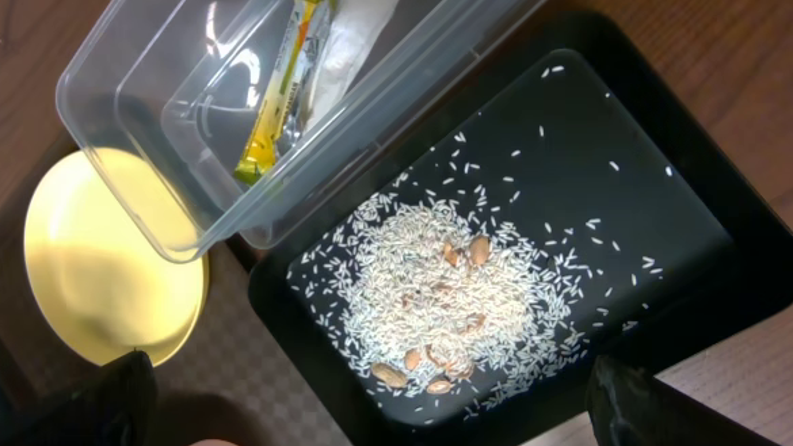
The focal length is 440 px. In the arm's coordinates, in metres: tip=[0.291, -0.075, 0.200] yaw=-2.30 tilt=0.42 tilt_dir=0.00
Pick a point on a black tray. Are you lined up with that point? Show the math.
Black tray: pixel (717, 239)
Where the gripper would land: (456, 249)
Offset right in the picture ≈ 0.147 m
Offset up in the picture ≈ 0.013 m
Picture right, in the arm's axes = (cos(yaw), sin(yaw)) = (cos(-2.30), sin(-2.30)) = (-0.666, -0.746)
Picture up, in the arm's axes = (-sin(yaw), cos(yaw)) = (0.746, -0.666)
Move = offset right × picture right + offset up × picture up = 0.147 × (-0.666, -0.746) + 0.013 × (0.746, -0.666) = (-0.088, -0.118) m
Goal = tip + move = (0.291, -0.075) + (-0.088, -0.118) = (0.203, -0.193) m
Distance to move = √((-0.088)² + (-0.118)²) = 0.147 m
Lined up (within 0.02 m)? 0.147 ≥ 0.02, so no
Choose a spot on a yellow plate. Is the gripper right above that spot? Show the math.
Yellow plate: pixel (118, 298)
Where the gripper would land: (456, 249)
Offset right in the picture ≈ -0.288 m
Offset up in the picture ≈ -0.059 m
Picture right, in the arm's axes = (cos(yaw), sin(yaw)) = (cos(-2.30), sin(-2.30)) = (-0.666, -0.746)
Picture up, in the arm's axes = (-sin(yaw), cos(yaw)) = (0.746, -0.666)
Move = offset right × picture right + offset up × picture up = -0.288 × (-0.666, -0.746) + (-0.059) × (0.746, -0.666) = (0.148, 0.254) m
Goal = tip + move = (0.291, -0.075) + (0.148, 0.254) = (0.439, 0.179) m
Distance to move = √(0.148² + 0.254²) = 0.294 m
Lined up (within 0.02 m)? 0.294 ≥ 0.02, so no
